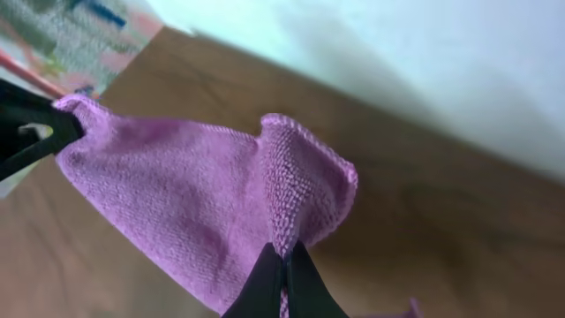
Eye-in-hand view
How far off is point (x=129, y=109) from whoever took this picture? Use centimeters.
72.8 centimeters
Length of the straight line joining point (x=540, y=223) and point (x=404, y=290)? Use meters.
0.180 meters
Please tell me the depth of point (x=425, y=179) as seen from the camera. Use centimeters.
40.7 centimeters
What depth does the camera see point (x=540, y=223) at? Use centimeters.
34.0 centimeters
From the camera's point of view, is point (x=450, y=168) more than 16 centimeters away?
Yep
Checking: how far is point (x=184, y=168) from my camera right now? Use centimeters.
18.5 centimeters
